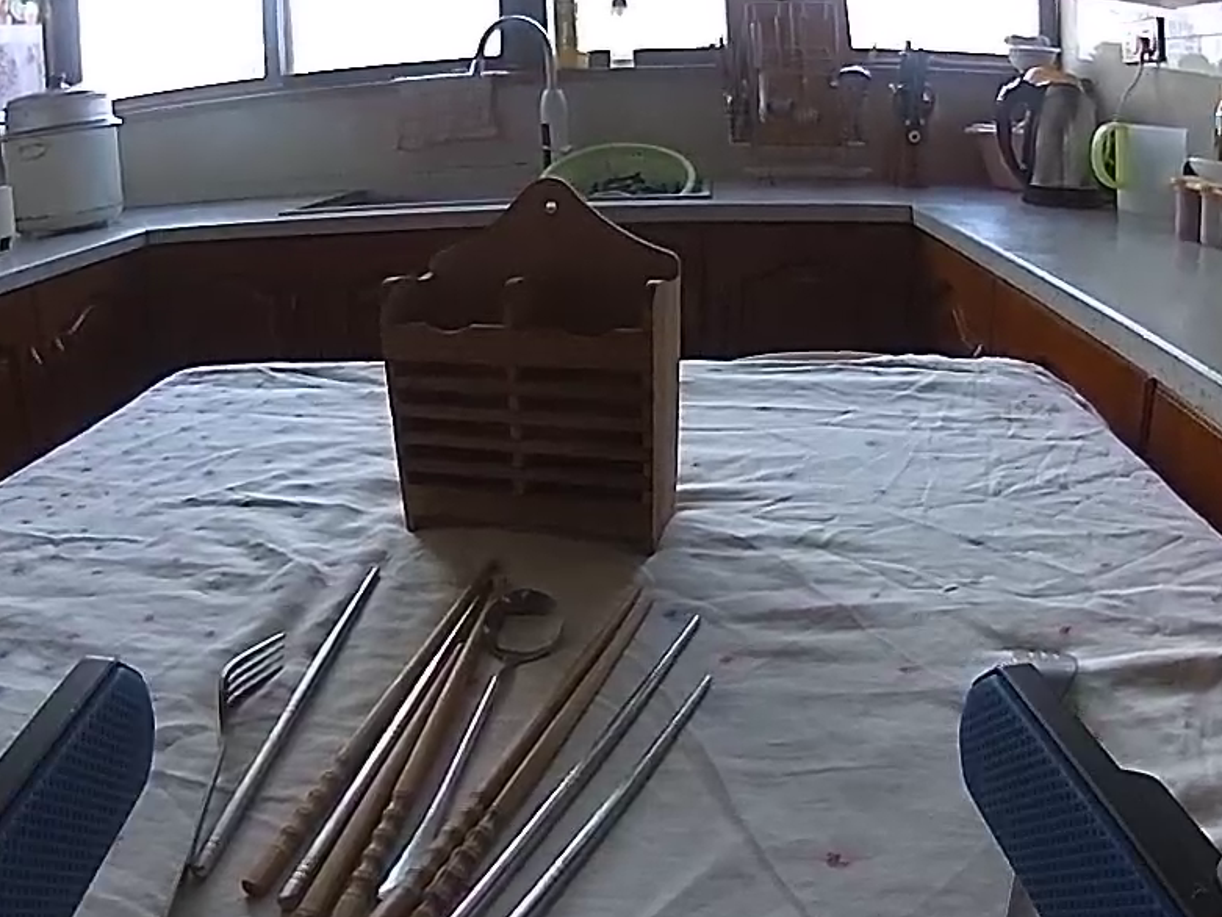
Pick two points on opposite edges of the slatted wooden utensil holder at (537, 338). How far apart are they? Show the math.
Physical span ≈ 19.0 cm
Opposite edges: (525, 527), (535, 181)
Span in the image = sqrt((535 - 525)^2 + (527 - 181)^2) = 346 px
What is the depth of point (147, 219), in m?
1.937
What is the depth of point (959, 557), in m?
0.454
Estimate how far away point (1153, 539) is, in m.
0.445
